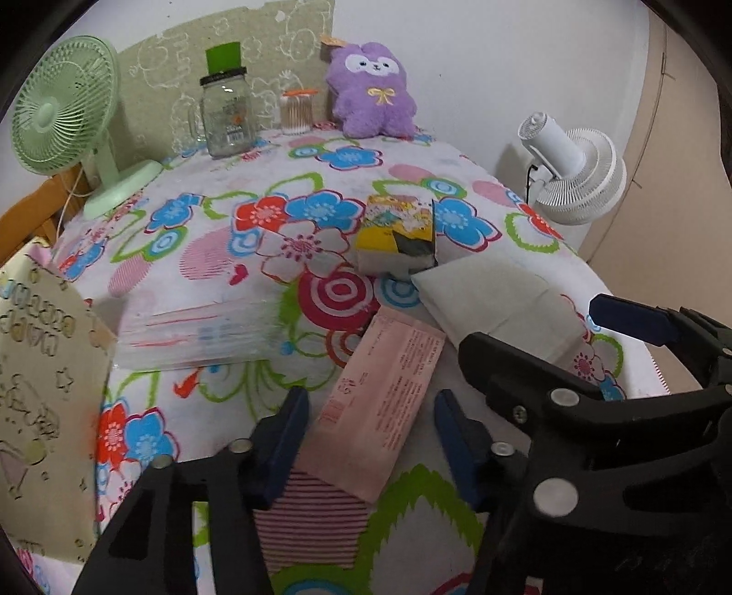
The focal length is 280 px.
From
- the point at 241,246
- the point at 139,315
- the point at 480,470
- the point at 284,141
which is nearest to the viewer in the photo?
the point at 480,470

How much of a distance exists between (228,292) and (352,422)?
117mm

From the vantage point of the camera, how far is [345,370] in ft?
0.418

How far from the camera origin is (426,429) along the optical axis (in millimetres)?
121

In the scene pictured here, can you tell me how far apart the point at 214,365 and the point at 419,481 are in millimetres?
117

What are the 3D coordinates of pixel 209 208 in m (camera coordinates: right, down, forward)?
(-0.161, -0.113, 0.236)

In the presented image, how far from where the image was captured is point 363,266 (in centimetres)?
17.2

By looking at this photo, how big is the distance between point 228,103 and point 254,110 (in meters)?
0.149

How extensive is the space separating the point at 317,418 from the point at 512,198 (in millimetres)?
305

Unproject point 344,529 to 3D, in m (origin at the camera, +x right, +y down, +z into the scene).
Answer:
(-0.010, 0.086, 0.092)

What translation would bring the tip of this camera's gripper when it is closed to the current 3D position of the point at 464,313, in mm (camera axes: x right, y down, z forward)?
(49, -38, 8)

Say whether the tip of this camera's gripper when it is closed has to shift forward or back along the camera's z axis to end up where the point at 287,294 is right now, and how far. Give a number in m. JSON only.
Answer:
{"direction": "forward", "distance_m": 0.036}

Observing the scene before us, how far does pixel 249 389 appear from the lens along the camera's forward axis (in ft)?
0.422

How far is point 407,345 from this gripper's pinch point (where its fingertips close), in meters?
0.030

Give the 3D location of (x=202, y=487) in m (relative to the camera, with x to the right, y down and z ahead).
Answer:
(-0.048, 0.048, 0.060)

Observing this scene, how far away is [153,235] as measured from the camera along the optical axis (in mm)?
212

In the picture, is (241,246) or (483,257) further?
(241,246)

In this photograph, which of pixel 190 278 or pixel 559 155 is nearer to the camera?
pixel 190 278

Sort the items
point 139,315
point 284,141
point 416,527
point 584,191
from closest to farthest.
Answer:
point 416,527 < point 139,315 < point 284,141 < point 584,191

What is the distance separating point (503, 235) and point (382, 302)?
0.138 m

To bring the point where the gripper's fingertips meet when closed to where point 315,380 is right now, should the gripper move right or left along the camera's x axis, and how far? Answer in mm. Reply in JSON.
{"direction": "left", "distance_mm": 26}

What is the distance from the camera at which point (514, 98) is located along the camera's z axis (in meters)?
0.467

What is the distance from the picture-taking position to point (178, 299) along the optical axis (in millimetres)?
162

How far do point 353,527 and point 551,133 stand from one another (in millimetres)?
684

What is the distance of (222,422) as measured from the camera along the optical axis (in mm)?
116

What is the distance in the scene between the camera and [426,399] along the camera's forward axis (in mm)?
129

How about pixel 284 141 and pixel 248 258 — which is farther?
pixel 284 141
